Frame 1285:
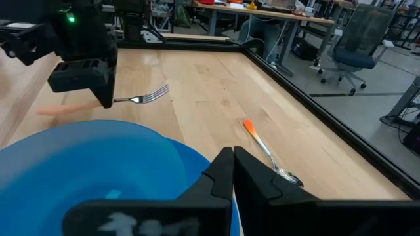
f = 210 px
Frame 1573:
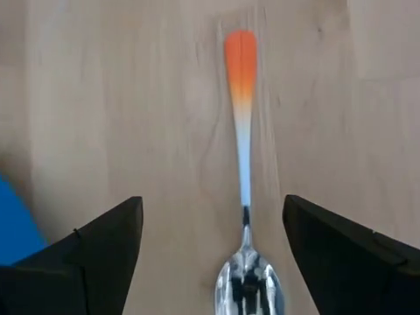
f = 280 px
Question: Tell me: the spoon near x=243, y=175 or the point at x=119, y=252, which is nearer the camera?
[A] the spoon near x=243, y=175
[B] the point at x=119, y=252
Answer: B

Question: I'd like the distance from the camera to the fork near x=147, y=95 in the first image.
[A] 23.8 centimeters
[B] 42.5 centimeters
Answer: B

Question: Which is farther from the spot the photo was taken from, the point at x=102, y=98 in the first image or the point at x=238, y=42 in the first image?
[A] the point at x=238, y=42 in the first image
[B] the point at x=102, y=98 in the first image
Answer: A

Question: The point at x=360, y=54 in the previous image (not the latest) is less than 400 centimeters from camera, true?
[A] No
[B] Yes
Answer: B

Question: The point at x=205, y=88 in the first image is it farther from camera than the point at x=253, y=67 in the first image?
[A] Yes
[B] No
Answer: B

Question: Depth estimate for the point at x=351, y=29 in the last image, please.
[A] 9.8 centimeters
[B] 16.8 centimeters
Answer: B

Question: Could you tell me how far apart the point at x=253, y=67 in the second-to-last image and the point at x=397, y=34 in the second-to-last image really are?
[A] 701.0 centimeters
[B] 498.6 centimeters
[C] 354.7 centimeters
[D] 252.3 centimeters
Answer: B

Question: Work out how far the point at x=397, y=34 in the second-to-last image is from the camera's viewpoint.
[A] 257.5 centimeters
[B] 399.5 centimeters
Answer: B

